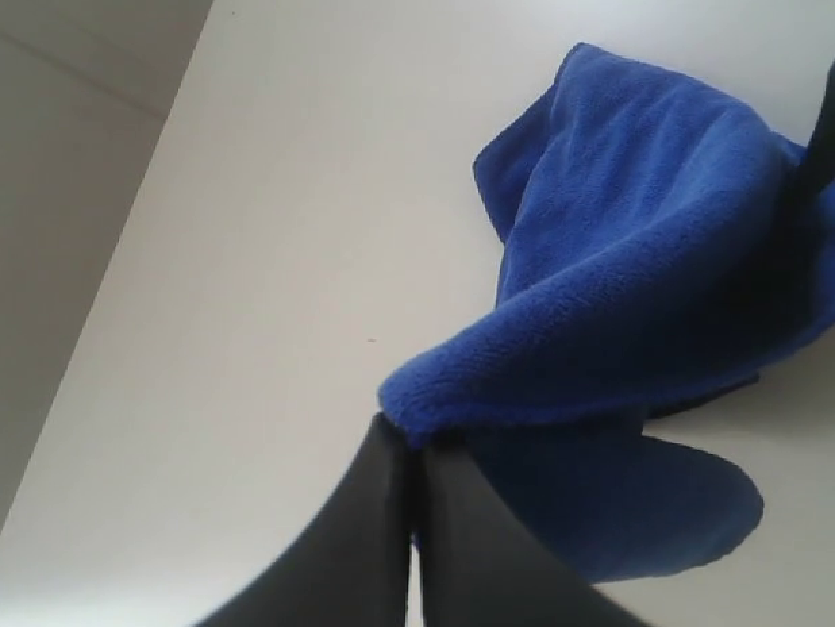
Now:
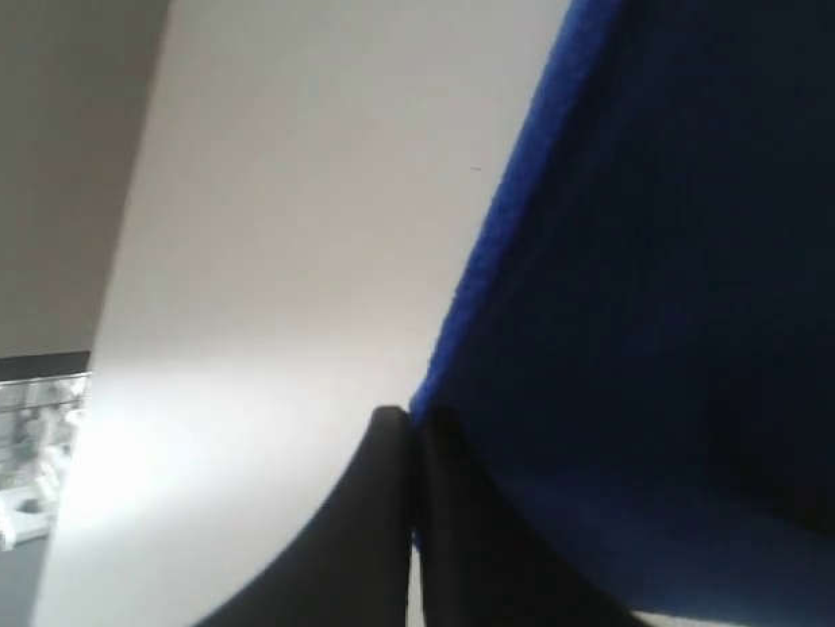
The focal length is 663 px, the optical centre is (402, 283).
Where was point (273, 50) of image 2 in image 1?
[197, 277]
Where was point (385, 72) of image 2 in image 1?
[290, 286]
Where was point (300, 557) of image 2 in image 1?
on the gripper
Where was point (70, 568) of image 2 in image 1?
out of view
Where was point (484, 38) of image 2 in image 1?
[363, 257]
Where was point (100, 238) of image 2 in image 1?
[10, 469]
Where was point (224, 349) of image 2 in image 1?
[140, 549]
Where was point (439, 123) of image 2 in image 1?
[333, 320]
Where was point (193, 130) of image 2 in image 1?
[121, 347]
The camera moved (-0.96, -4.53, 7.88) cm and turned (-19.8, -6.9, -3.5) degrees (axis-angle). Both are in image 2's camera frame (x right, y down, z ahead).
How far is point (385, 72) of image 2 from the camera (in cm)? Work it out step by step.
Match in image 1: (290, 286)
Lens distortion: small
Without the rotation = (290, 286) rotated by (19.8, 6.9, 3.5) degrees = (375, 44)
Disparity in y = 44 − 72 = -28 px
Pixels from centre = 44 − 283 = -239 px
Depth = (focal length × move down − pixels from centre × move ahead) ÷ disparity = (663 × (-4.53) − (-239) × 7.88) ÷ (-28) = (-3003.39 − (-1883.32)) ÷ (-28) = -1120.07 ÷ (-28) = 40.0 cm
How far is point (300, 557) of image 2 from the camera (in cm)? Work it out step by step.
Match in image 1: it moves with the camera, so can't triangulate
Depth ≈ 7.3 cm
